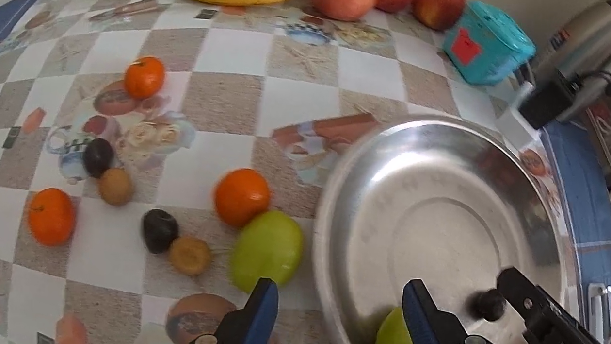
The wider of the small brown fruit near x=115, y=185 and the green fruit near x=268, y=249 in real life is the green fruit.
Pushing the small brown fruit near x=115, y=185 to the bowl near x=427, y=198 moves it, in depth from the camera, farther
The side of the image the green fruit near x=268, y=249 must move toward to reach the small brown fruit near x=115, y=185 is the left.
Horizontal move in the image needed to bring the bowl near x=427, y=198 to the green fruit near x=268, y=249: left.
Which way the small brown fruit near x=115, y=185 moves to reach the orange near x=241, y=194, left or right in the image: right.
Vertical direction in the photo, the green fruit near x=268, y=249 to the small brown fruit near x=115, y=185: up.
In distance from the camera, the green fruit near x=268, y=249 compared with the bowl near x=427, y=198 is closer.
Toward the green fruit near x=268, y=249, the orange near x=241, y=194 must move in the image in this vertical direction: down.
